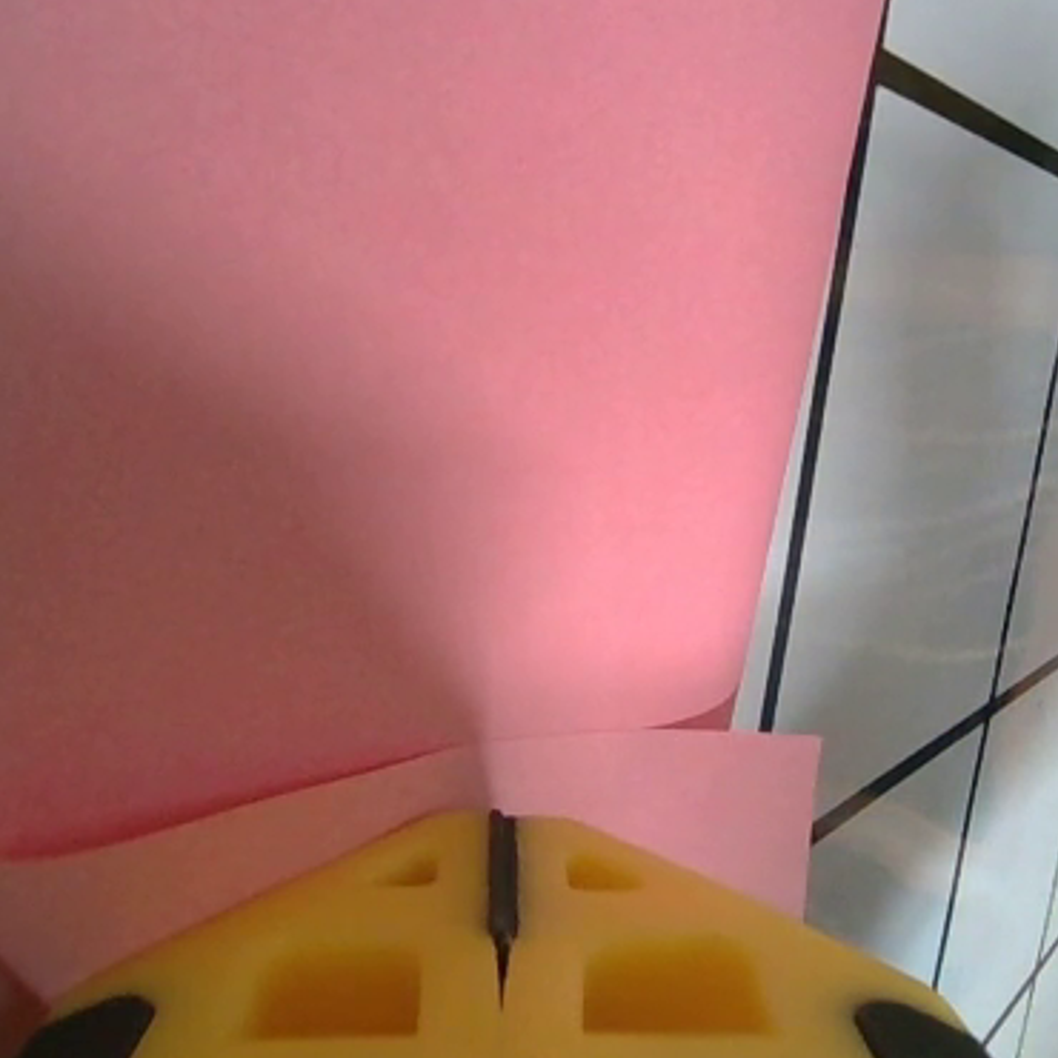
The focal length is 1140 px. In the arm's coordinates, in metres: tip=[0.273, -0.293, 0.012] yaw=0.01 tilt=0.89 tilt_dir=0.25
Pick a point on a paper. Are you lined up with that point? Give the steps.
Paper: at (350, 284)
Spot straight below the gripper: (461, 851)
Error right in the picture ≈ -0.011 m
Error up in the picture ≈ 0.050 m
Picture right, in the arm's axes = (cos(yaw), sin(yaw)) = (cos(0.01), sin(0.01)) = (1.000, 0.010)
Picture up, in the arm's axes = (-sin(yaw), cos(yaw)) = (-0.010, 1.000)
Move = error right × picture right + error up × picture up = -0.011 × (1.000, 0.010) + 0.050 × (-0.010, 1.000) = (-0.011, 0.050) m
Goal = tip + move = (0.273, -0.293) + (-0.011, 0.050) = (0.262, -0.243) m
Length of the move = √((-0.011)² + 0.050²) = 0.051 m
Lined up (within 0.02 m)? 0.051 ≥ 0.02, so no
